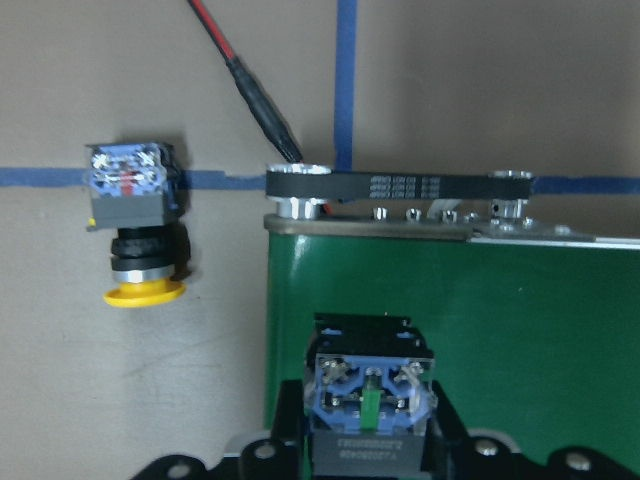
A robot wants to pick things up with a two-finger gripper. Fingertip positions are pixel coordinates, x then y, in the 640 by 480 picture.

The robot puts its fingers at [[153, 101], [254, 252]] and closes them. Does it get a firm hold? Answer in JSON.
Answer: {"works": false, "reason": "slips"}

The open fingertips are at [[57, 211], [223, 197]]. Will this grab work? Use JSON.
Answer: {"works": true}

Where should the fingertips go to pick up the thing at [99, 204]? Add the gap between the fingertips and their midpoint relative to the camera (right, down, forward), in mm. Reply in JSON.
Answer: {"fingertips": [[80, 222], [204, 215]], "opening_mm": 63, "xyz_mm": [-93, -12, 239]}

